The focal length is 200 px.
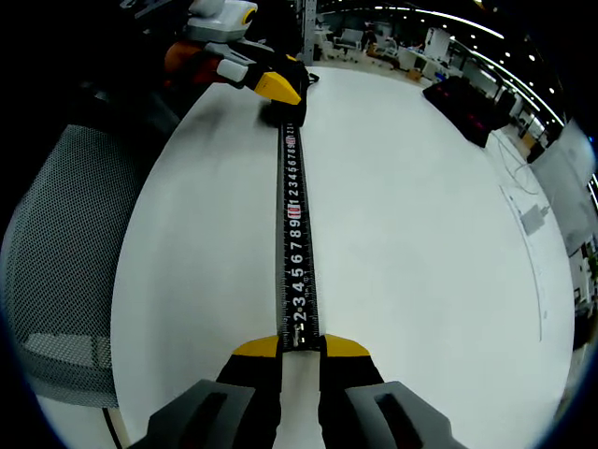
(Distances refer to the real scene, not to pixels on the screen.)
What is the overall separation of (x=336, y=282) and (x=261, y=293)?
0.06 metres

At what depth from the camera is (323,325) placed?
13.0cm

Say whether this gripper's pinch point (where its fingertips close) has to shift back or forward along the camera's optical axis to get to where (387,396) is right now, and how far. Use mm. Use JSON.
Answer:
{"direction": "back", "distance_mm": 80}

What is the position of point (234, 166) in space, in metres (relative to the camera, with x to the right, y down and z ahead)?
(-0.073, -0.079, 0.198)

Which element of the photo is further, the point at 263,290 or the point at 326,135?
the point at 326,135

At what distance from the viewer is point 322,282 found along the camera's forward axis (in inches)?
5.67

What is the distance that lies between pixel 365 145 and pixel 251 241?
0.584ft

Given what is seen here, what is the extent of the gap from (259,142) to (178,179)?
10.6 centimetres

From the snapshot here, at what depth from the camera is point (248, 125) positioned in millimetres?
236

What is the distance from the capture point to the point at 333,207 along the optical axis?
17.3cm

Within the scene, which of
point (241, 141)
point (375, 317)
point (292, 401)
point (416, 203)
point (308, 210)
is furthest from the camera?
point (241, 141)

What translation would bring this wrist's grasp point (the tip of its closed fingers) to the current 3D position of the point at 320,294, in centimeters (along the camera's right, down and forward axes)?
(1.0, -2.2, 1.4)

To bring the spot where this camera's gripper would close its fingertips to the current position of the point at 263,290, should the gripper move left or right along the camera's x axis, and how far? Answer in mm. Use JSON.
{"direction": "left", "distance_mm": 31}

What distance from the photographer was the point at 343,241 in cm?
15.8

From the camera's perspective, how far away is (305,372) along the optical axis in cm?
11.4

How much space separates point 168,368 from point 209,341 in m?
0.05

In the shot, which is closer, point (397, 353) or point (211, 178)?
point (397, 353)

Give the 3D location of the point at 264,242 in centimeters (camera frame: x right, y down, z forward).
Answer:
(-2.9, 0.3, 15.8)

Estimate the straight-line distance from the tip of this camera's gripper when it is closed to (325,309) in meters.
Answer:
0.02

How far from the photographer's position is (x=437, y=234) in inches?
6.39

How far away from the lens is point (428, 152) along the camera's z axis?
0.22 meters

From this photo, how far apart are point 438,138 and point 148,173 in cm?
45.0

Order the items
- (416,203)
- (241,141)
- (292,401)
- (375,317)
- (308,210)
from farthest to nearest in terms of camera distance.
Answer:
1. (241,141)
2. (416,203)
3. (308,210)
4. (375,317)
5. (292,401)

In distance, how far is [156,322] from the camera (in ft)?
0.41

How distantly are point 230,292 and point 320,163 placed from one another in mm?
153

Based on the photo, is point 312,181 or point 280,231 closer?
point 280,231

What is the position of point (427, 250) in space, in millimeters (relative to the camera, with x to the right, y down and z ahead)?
(116, 10, 155)
